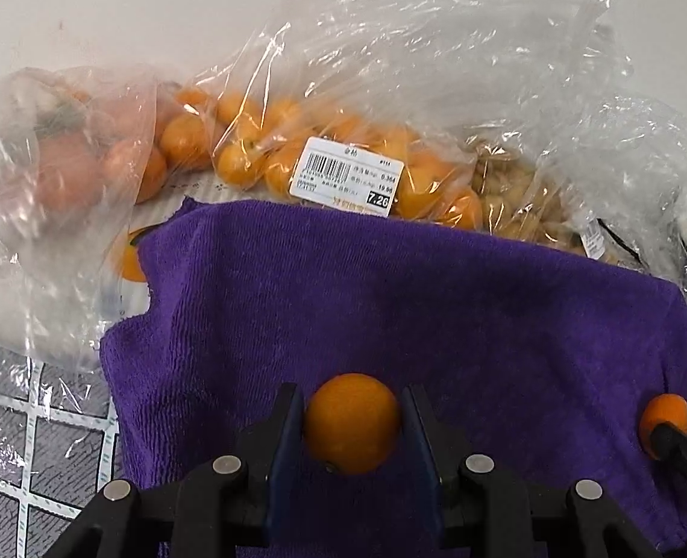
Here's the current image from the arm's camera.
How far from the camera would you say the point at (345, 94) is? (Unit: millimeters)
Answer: Around 208 millimeters
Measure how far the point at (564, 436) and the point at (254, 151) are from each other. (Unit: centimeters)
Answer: Around 22.8 centimeters
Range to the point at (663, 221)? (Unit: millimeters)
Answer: Around 265 millimeters
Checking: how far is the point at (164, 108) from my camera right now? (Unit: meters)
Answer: Around 0.198 meters
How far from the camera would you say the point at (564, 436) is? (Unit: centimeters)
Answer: Around 15.1 centimeters
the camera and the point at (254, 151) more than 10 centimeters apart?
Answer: Yep
